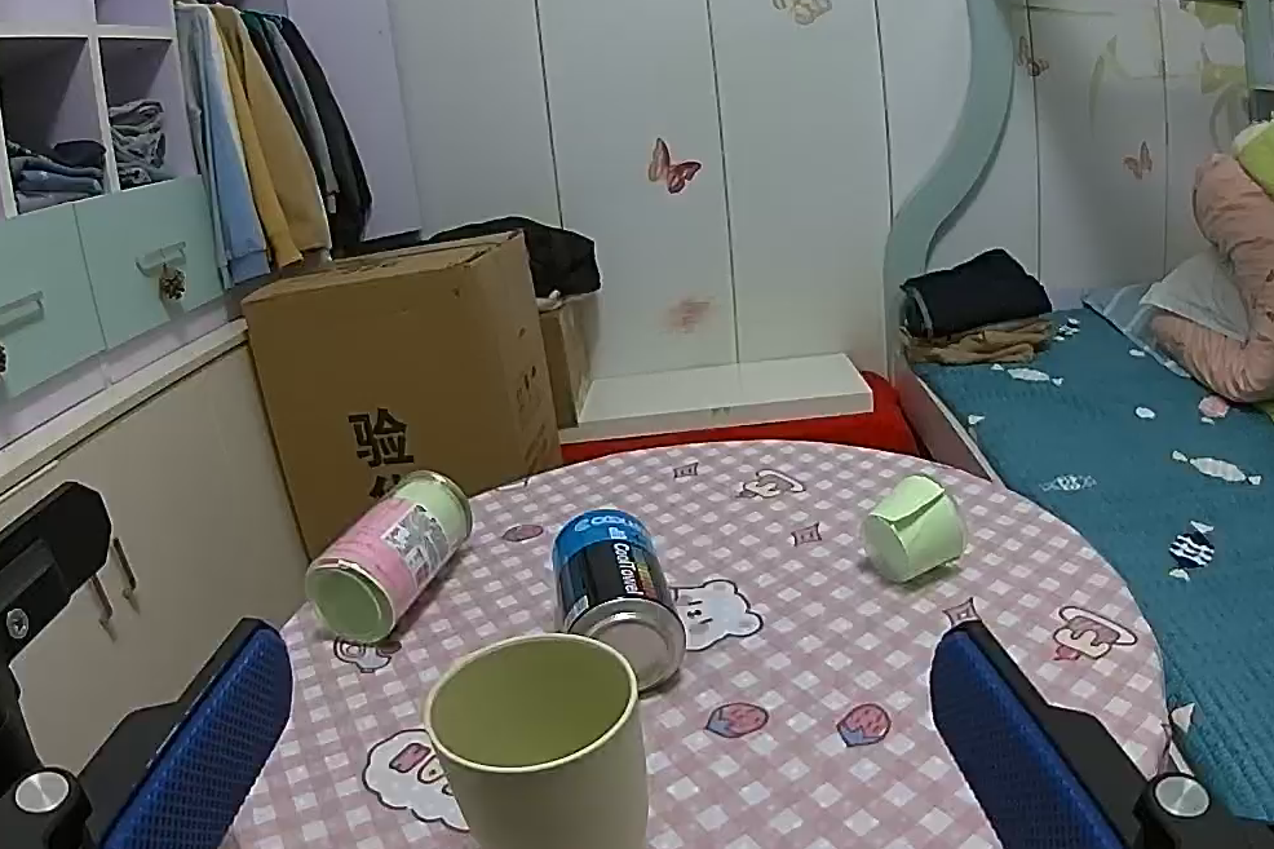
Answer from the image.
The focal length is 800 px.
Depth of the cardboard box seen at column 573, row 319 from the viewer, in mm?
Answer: approx. 1799 millimetres
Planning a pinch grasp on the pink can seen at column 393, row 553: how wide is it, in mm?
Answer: approx. 64 millimetres
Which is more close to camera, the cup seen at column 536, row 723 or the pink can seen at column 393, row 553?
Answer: the cup
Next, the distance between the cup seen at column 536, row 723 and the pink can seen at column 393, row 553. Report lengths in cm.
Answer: approx. 22.1 centimetres
